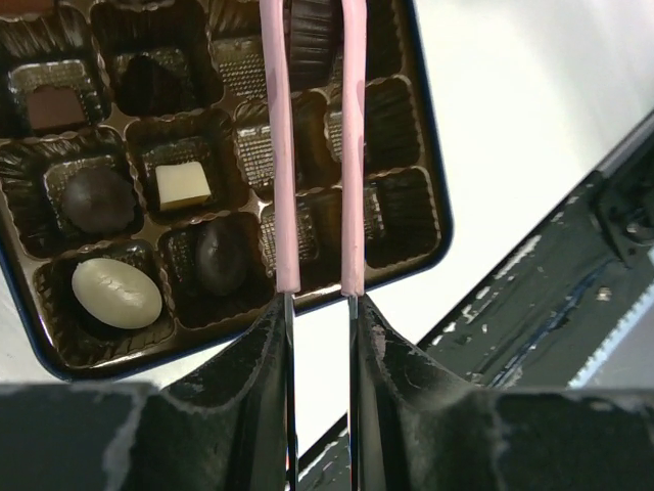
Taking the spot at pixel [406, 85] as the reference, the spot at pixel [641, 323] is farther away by 0.154m.
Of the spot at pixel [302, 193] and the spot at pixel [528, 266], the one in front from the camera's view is the spot at pixel [302, 193].
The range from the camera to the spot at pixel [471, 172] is 0.287m.
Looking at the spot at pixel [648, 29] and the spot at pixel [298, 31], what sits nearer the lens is the spot at pixel [298, 31].
